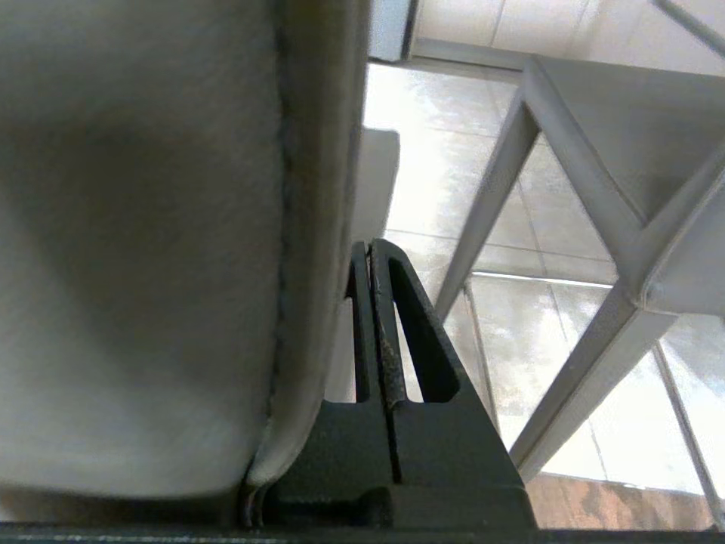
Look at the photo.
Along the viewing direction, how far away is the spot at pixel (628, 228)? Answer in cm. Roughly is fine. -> About 41 cm
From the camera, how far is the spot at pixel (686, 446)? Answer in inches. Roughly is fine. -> About 37 in
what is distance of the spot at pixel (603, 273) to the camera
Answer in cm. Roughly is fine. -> About 124 cm
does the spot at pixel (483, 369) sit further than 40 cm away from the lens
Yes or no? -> Yes
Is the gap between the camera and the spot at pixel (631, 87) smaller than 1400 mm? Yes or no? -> Yes
